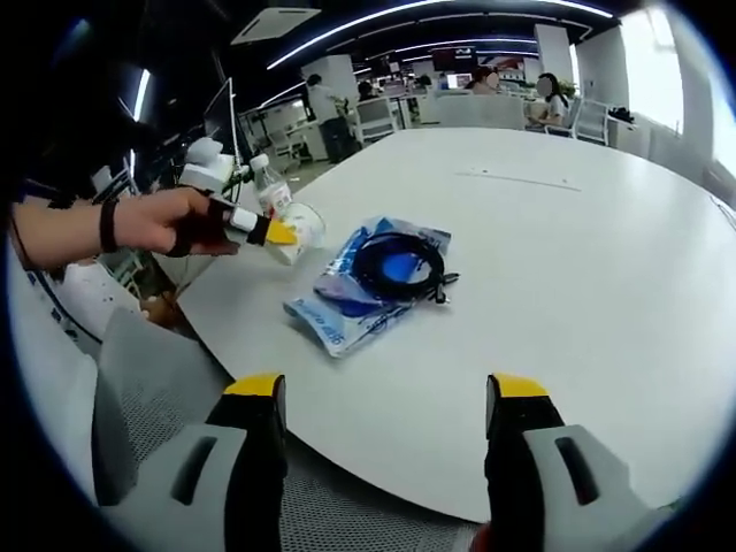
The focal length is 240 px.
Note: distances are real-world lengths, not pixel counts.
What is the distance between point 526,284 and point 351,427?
0.794 ft

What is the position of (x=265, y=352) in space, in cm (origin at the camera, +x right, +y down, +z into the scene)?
(-14.0, 10.2, 26.4)

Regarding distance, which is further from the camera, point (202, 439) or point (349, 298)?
point (349, 298)

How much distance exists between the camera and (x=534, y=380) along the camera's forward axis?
169mm

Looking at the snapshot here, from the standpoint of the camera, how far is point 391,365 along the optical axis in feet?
0.728

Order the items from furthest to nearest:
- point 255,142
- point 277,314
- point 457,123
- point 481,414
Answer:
point 255,142 > point 457,123 > point 277,314 > point 481,414

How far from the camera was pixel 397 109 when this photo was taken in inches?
119.35

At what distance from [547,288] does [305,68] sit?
5.172m

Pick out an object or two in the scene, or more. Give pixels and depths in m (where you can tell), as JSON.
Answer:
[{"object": "coiled black cable", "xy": [397, 262]}, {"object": "blue packet", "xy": [337, 285], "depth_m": 0.272}]

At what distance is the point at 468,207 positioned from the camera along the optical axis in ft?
1.315

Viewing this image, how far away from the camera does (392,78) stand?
2744mm

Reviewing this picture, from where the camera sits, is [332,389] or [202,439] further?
[332,389]

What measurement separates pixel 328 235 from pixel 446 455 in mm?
386

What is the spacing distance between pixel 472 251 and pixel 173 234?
1.271 feet

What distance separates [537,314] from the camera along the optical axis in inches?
8.52

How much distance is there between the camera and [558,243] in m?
0.282

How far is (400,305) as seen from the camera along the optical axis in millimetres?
262

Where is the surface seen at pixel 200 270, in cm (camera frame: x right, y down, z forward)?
(-69.0, 0.6, 76.1)
